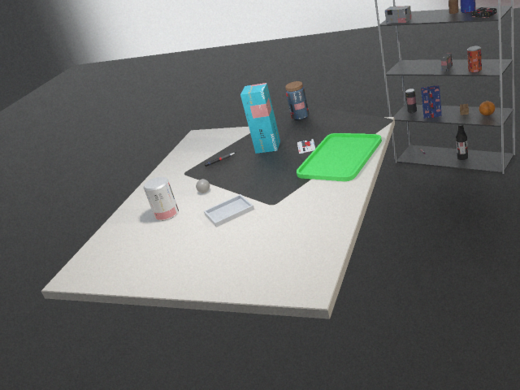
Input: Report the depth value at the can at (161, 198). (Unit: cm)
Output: 166 centimeters
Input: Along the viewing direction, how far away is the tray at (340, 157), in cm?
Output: 178 centimeters
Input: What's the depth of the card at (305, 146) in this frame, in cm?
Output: 190 centimeters
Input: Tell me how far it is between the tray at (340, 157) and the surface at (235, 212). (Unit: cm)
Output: 38 centimeters
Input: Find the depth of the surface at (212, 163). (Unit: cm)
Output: 194 centimeters
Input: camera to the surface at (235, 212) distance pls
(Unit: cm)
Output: 164 centimeters
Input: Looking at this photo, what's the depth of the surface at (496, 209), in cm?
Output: 293 centimeters
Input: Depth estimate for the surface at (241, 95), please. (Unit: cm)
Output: 184 centimeters
